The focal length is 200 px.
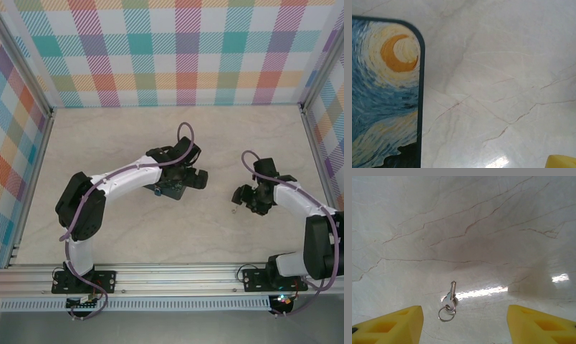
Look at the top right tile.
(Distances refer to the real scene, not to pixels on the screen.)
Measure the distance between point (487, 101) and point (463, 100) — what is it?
24 mm

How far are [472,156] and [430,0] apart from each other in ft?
0.497

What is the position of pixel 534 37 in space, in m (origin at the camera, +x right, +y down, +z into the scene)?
(0.071, -0.047, 0.211)

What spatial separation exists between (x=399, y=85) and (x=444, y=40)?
3.73 inches

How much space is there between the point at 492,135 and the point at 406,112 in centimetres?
11.6

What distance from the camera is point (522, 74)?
206mm

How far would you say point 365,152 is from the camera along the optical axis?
9.4 cm

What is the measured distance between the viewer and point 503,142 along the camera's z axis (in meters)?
0.198

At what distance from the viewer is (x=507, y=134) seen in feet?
0.656

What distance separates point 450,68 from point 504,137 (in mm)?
86

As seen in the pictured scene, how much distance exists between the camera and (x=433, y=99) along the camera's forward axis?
18.0cm

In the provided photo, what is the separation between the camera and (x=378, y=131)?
0.096 meters

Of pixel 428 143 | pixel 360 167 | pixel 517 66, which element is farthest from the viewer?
pixel 517 66

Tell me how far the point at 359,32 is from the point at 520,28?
159 mm

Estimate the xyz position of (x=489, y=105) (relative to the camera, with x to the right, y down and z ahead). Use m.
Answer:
(0.024, 0.021, 0.195)

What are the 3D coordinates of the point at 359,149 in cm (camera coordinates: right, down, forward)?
(-5.2, 3.3, 9.4)

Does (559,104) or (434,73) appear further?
(559,104)

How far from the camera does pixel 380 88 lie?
0.319ft

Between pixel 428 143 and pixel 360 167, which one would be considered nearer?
pixel 360 167

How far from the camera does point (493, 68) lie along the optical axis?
198mm

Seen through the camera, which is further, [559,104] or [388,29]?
[559,104]

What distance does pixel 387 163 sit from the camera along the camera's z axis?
97 millimetres

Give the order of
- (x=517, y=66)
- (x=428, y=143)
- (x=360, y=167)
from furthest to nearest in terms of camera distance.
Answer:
1. (x=517, y=66)
2. (x=428, y=143)
3. (x=360, y=167)
